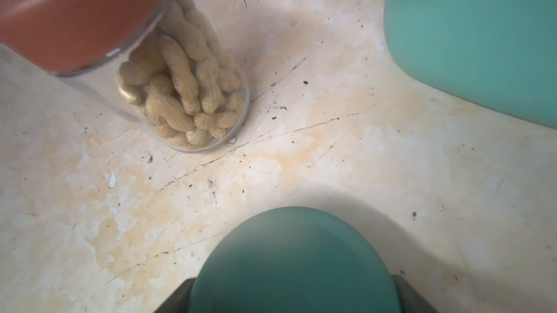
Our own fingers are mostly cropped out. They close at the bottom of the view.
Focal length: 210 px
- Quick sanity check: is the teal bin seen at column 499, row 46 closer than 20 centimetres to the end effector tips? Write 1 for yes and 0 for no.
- 1
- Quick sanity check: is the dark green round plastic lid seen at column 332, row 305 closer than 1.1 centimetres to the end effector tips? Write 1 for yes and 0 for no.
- 0
